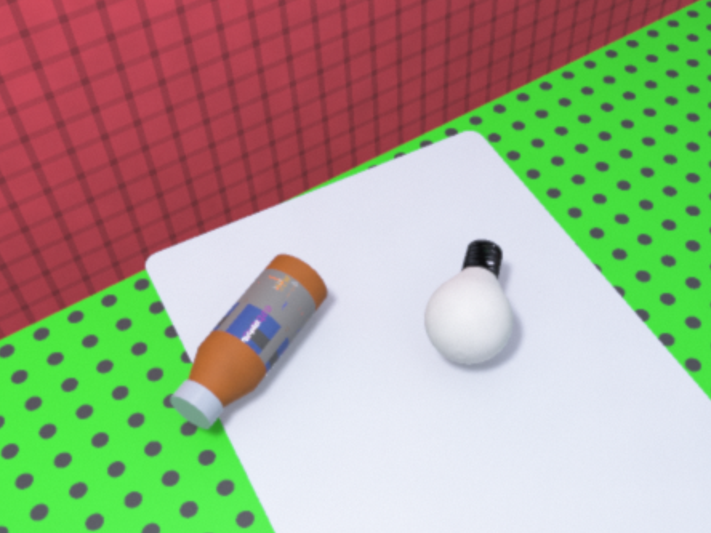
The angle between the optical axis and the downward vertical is 39°.
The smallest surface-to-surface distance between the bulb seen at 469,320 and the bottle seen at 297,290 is 6.9 cm.
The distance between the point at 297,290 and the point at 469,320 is 11.6 cm.
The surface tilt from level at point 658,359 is 1°.
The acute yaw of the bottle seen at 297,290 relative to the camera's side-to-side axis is 58°.
